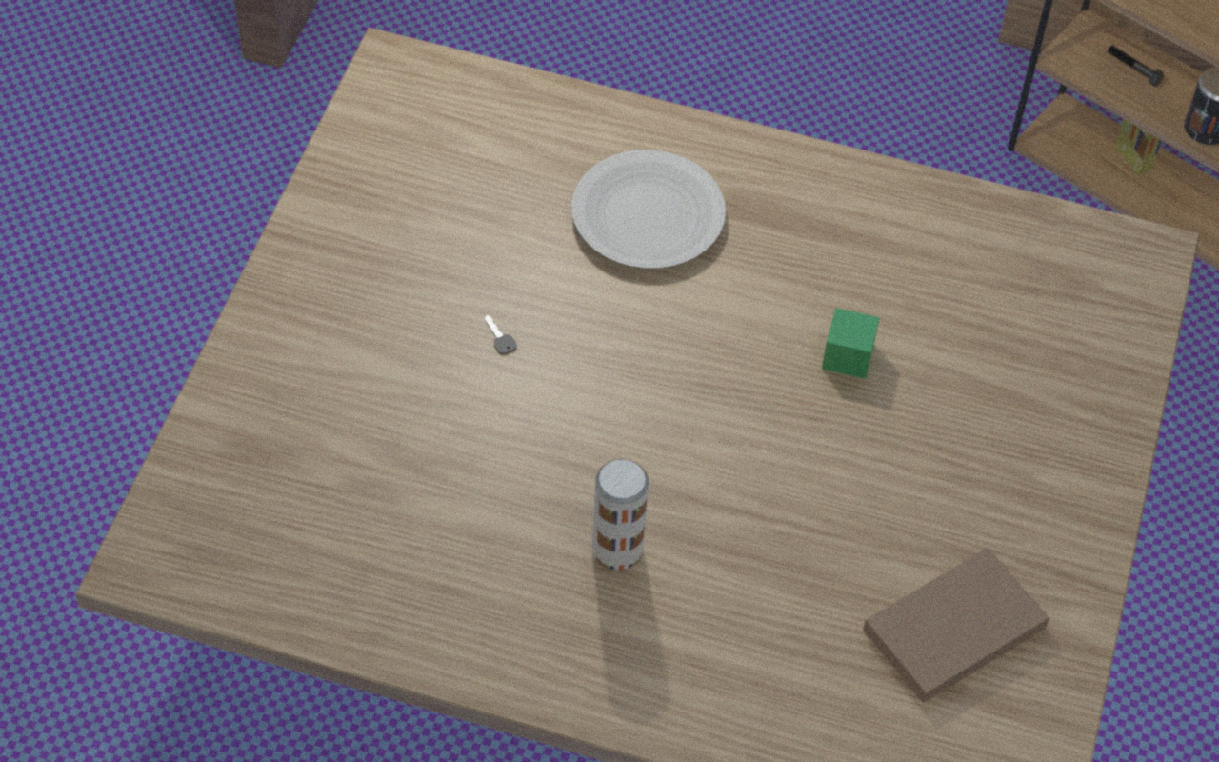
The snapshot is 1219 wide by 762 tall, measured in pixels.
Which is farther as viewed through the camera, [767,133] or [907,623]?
[767,133]

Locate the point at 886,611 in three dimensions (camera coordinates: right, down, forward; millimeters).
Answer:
(278, 232, 2342)

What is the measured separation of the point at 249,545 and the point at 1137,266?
104.6 cm

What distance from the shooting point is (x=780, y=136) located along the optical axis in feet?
9.001

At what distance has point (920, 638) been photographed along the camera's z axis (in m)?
2.326

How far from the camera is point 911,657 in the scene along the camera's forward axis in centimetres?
231.3

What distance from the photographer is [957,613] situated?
2344 millimetres

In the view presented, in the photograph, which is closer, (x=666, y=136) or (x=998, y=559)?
(x=998, y=559)

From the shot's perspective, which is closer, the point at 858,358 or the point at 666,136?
the point at 858,358

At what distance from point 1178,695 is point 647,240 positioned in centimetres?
124.3

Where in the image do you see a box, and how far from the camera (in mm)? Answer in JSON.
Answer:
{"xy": [955, 624], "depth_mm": 2337}

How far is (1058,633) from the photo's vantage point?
2.359 metres

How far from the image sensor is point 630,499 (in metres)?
2.281

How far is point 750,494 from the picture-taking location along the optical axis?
244.6 centimetres

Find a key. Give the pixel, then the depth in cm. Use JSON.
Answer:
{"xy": [502, 339], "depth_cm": 255.2}

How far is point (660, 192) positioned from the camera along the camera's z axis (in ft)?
8.797

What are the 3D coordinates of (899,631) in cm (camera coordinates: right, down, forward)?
(29.0, 25.1, 232.9)

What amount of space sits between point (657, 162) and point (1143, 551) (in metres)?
1.231

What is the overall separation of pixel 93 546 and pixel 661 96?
4.162 feet
